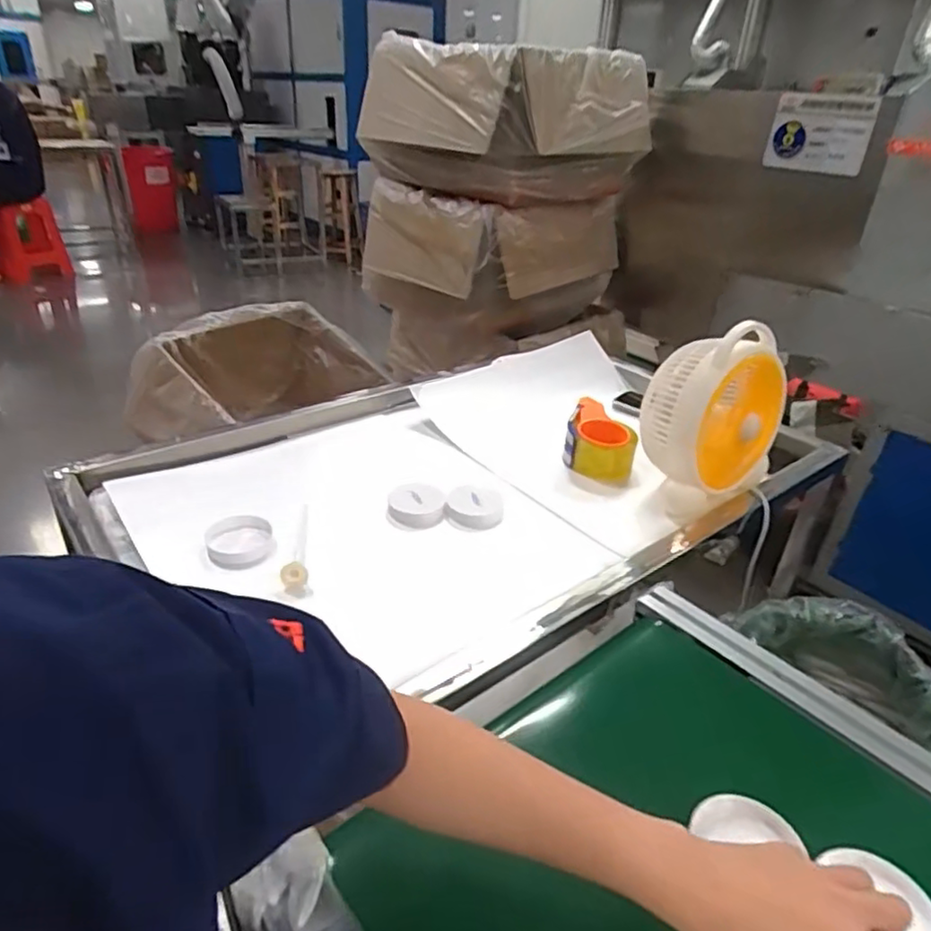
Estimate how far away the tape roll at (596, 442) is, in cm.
100.9
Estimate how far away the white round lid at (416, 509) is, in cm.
87.4
